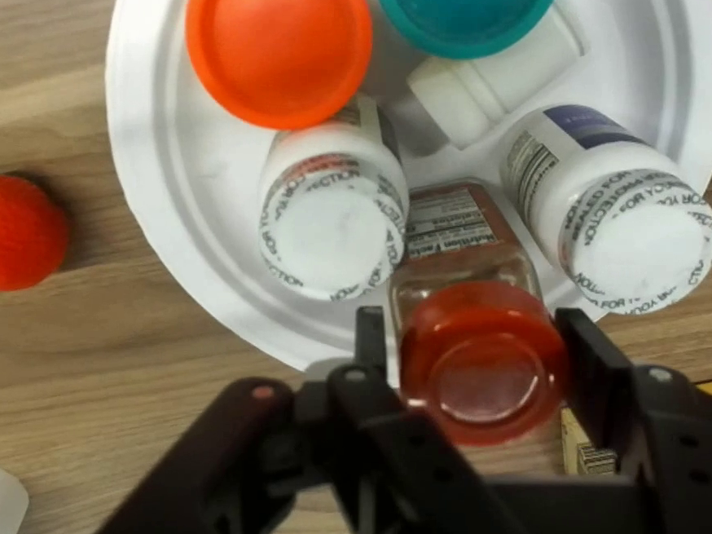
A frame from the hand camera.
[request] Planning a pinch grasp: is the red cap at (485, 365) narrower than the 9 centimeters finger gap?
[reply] Yes
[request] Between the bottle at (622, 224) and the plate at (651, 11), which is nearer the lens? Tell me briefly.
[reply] Looks like the bottle.
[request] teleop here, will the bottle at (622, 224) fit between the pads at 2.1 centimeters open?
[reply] No
